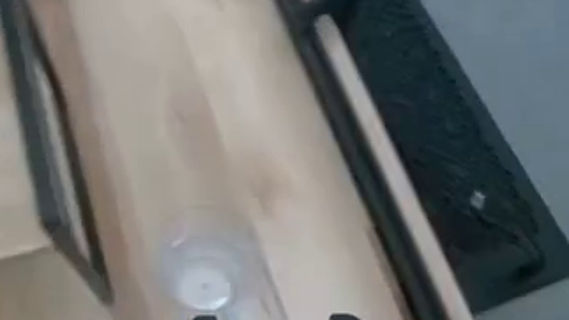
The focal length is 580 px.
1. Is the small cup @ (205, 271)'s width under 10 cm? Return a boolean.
True
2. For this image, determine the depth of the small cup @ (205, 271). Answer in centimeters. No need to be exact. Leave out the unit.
46
